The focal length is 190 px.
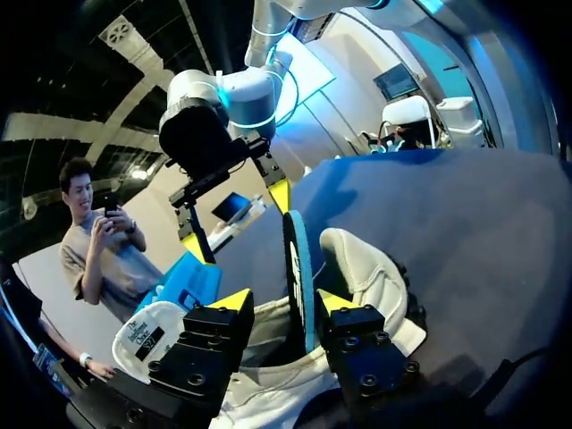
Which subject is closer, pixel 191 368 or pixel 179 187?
pixel 191 368

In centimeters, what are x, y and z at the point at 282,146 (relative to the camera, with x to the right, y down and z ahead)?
(-2.2, -80.9, 200.4)

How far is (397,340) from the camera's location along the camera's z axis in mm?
104

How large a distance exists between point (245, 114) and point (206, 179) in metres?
0.188

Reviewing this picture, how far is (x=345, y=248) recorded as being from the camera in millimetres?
105

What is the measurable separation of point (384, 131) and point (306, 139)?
1055 mm

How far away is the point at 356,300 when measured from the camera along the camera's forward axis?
0.096 meters

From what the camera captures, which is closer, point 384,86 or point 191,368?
point 191,368

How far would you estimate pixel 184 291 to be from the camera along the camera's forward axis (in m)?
0.377

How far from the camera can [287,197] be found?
16.8 cm

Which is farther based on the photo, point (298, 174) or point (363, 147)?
point (298, 174)

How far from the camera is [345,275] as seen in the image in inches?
4.03

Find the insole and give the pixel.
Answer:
(295, 258)

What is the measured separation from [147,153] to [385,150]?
5425 millimetres

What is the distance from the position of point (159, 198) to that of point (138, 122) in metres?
2.893

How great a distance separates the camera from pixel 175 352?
0.053 m

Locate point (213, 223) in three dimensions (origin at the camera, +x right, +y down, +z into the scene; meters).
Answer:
(-0.891, 0.065, 2.238)

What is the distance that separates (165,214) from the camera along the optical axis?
2230 millimetres
